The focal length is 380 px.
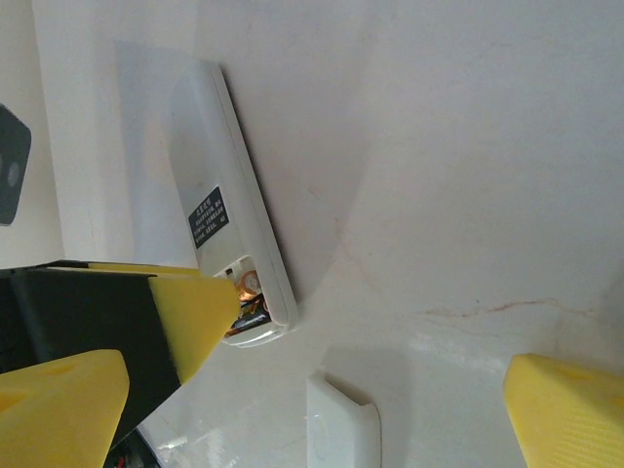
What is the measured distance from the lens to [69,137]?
0.470 metres

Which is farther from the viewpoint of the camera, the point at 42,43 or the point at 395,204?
the point at 42,43

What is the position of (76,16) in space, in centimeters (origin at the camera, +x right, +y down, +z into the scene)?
(-23.2, -21.6, 37.7)

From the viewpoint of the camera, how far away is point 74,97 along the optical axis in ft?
1.398

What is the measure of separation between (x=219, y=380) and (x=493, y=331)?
0.588 ft

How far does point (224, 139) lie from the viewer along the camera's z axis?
167 mm

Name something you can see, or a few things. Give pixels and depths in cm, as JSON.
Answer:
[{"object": "loose cover", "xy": [341, 429], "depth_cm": 14.4}]

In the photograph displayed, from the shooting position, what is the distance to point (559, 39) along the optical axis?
8.3 centimetres

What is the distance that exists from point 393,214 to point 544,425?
67mm

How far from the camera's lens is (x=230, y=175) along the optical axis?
163 millimetres

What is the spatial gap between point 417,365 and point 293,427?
8.6 cm

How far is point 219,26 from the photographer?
184 millimetres

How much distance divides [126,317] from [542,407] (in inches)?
4.33

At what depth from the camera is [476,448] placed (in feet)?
0.362

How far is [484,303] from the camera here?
103 mm

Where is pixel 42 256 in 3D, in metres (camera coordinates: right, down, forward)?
(-0.437, 0.037, 0.620)

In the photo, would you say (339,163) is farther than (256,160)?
No

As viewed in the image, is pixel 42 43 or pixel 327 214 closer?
pixel 327 214
